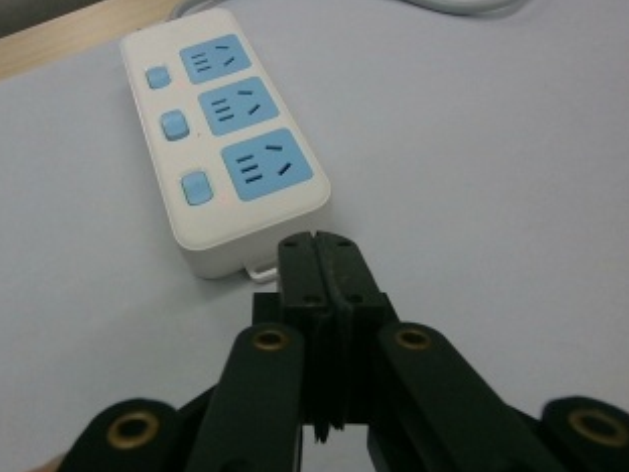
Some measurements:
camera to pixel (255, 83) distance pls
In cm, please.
Somewhere near 22 cm.

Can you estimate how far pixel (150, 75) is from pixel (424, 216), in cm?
My estimate is 16 cm.

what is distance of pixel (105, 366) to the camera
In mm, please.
178 mm.

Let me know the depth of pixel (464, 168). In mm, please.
That's 230 mm.

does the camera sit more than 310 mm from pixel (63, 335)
Nope.

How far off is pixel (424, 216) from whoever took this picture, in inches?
Looks like 8 in.

